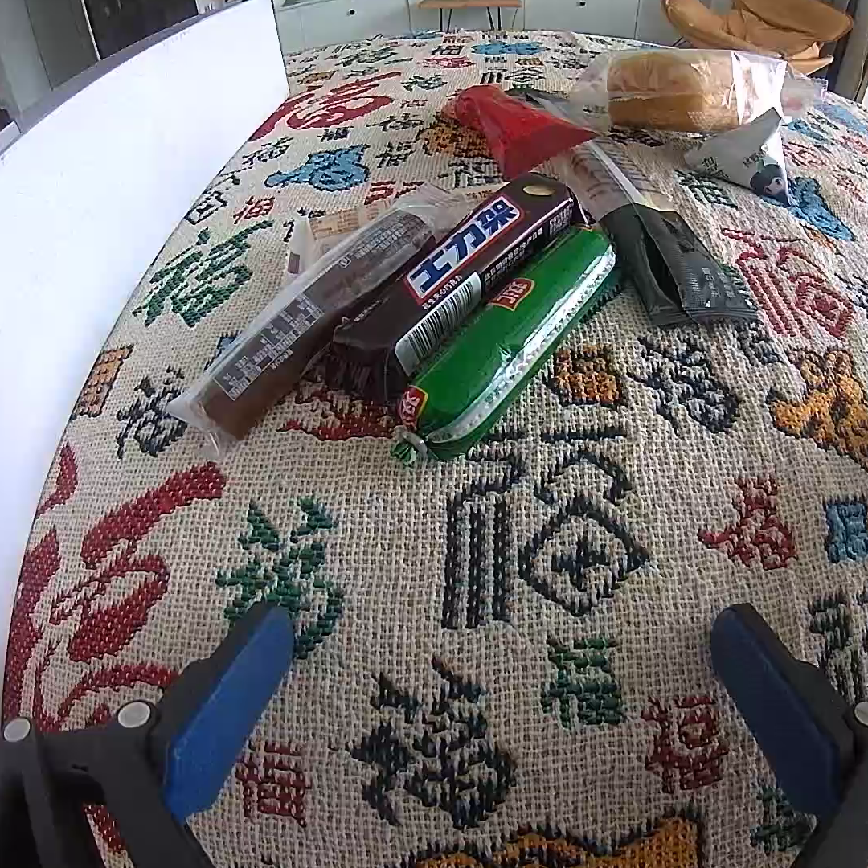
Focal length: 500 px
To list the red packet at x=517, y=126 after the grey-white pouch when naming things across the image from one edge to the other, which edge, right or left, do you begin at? right
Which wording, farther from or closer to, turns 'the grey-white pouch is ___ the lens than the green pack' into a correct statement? farther from
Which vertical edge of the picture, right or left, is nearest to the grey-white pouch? right
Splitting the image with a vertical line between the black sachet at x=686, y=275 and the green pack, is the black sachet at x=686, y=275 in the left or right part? right
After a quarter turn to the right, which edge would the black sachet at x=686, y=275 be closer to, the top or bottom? bottom
